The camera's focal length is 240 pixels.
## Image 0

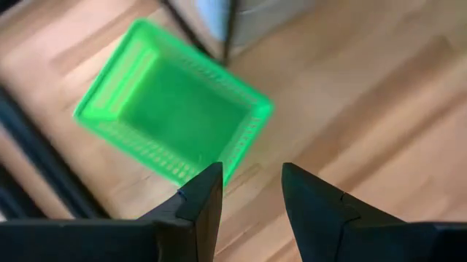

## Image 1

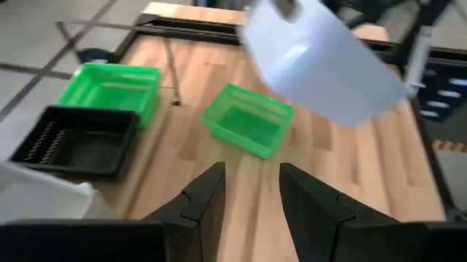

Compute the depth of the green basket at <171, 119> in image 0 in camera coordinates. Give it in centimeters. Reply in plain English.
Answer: The range from the camera to the green basket at <171, 119> in image 0 is 27.0 cm.
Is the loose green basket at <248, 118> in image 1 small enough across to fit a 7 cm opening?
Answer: nope
